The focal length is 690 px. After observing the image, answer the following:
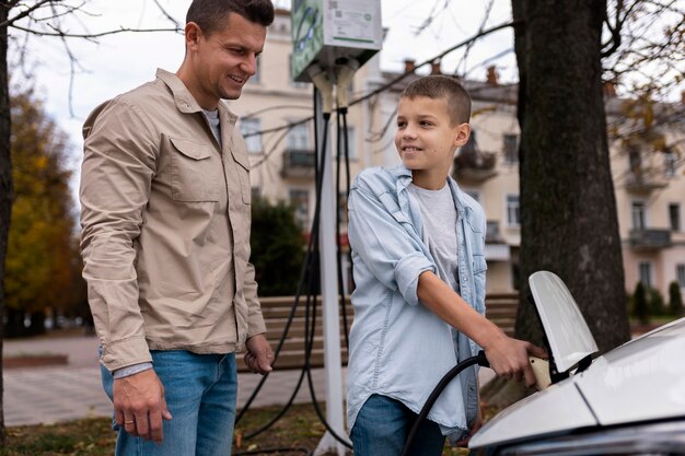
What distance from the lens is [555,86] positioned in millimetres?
4602

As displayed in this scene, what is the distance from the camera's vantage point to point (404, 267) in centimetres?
174

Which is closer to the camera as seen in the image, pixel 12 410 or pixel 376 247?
pixel 376 247

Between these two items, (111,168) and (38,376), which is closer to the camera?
(111,168)

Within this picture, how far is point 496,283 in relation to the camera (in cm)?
3184

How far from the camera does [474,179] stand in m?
31.9

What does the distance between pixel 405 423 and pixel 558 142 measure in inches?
127

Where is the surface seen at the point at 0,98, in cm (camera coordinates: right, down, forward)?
(-206, -78, 417)

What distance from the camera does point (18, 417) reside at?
6457mm

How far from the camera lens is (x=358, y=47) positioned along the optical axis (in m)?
3.59

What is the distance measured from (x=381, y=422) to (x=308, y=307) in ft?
7.27

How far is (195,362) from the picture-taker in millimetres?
1841

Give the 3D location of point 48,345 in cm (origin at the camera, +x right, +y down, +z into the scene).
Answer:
(-1129, 450, 2653)

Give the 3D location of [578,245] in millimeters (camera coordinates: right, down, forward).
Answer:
(1551, 115, 4543)

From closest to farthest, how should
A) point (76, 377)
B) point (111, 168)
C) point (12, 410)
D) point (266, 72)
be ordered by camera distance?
point (111, 168) < point (12, 410) < point (76, 377) < point (266, 72)

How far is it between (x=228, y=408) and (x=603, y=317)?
3.17m

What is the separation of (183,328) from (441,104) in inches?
36.4

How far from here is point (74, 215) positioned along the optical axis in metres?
36.9

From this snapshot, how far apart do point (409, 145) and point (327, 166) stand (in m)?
2.15

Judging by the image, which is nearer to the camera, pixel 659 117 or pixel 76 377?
pixel 659 117

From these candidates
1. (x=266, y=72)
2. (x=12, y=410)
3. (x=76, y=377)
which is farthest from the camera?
(x=266, y=72)

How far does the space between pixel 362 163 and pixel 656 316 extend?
1486cm

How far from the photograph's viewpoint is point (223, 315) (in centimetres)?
193
